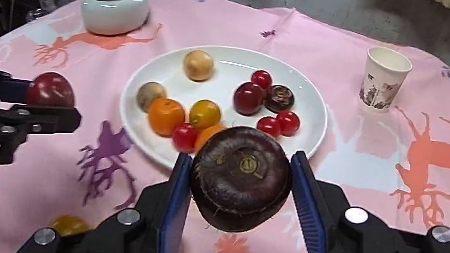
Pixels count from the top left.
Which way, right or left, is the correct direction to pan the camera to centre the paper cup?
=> right
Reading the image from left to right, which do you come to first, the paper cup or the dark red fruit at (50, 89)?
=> the dark red fruit
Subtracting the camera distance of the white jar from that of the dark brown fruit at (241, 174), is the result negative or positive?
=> negative
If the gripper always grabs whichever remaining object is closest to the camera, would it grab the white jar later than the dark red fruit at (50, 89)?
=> yes
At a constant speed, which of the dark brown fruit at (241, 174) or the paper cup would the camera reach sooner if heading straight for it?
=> the dark brown fruit
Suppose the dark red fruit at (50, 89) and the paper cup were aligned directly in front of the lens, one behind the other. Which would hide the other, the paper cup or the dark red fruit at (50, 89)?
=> the dark red fruit
